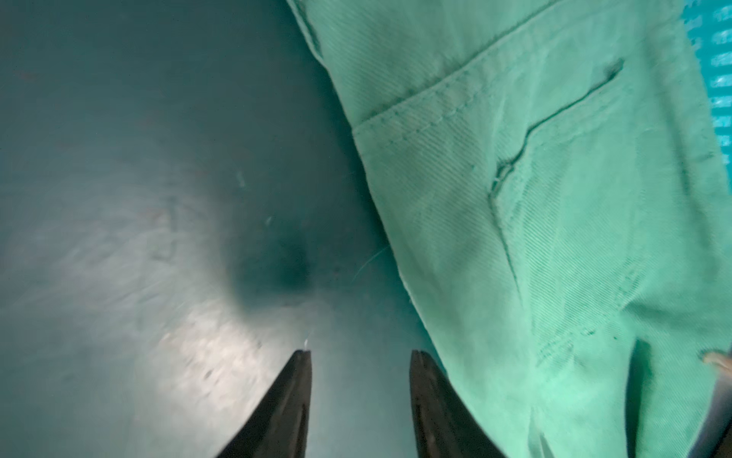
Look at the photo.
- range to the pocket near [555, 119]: 11.2cm
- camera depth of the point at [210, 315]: 9.7cm
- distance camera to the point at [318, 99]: 9.7cm
